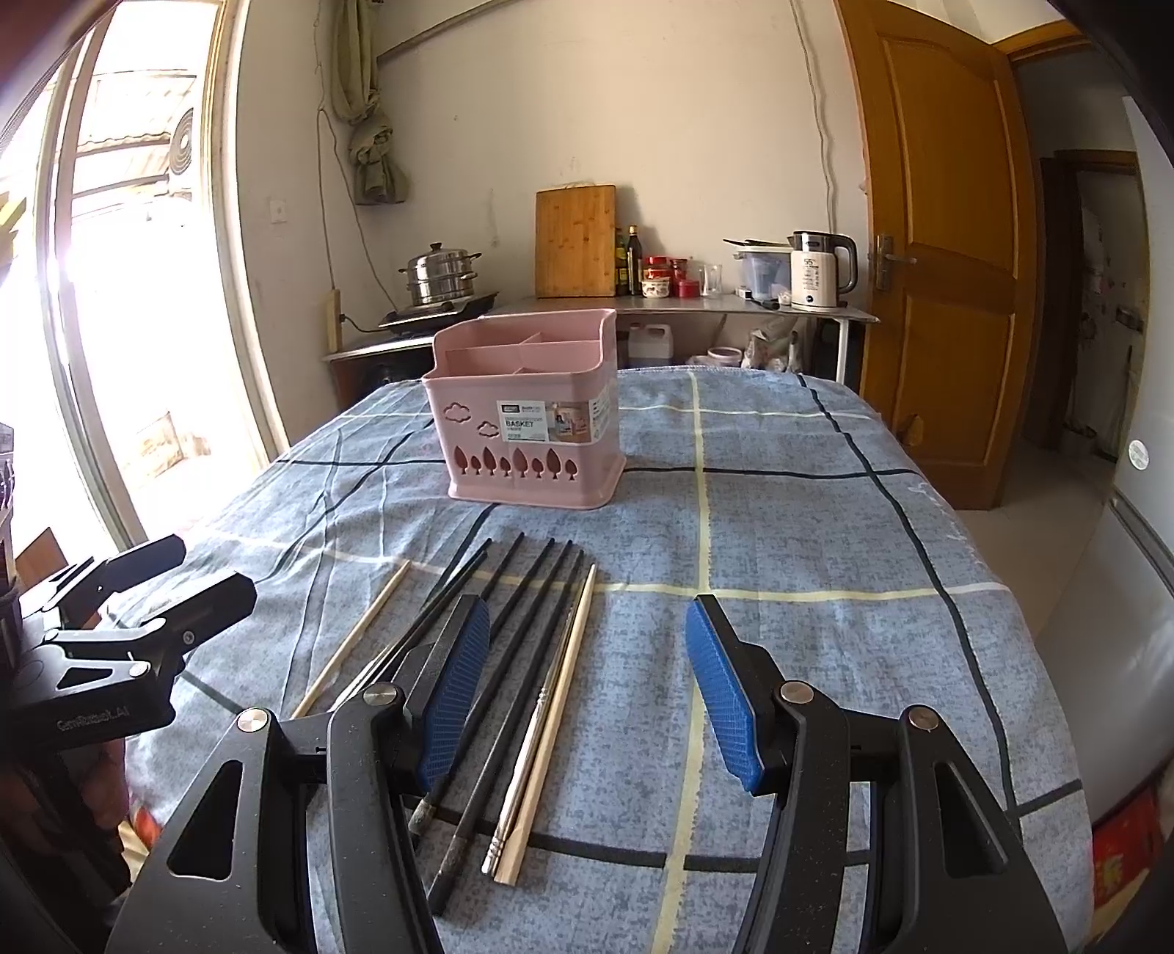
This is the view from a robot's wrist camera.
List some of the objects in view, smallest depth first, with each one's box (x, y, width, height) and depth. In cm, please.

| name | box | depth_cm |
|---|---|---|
| light wooden chopstick | [494, 564, 103, 322] | 13.1 |
| light wooden chopstick | [481, 580, 106, 297] | 17.4 |
| pink plastic basket | [423, 309, 202, 200] | 33.0 |
| electric kettle | [791, 231, 67, 80] | 105.9 |
| clear plastic container | [734, 247, 57, 55] | 127.5 |
| wooden cutting board | [535, 185, 81, 113] | 146.8 |
| dark glass bottle | [627, 225, 16, 71] | 148.4 |
| clear plastic container | [628, 324, 46, 44] | 155.7 |

